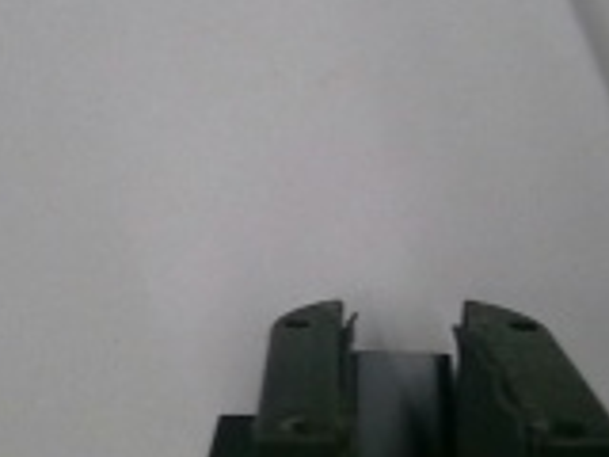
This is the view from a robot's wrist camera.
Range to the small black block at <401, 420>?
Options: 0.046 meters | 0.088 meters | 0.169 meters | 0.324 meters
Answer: 0.088 meters
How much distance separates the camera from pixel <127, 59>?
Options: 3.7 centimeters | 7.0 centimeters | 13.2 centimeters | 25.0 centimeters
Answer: 13.2 centimeters
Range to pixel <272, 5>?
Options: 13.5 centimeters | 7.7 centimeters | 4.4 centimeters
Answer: 13.5 centimeters
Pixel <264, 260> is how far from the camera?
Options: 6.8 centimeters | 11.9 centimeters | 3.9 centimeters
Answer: 11.9 centimeters
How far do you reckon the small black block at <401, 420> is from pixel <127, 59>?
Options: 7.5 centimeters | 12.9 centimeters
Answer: 7.5 centimeters
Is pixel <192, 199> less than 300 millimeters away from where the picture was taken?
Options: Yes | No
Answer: Yes
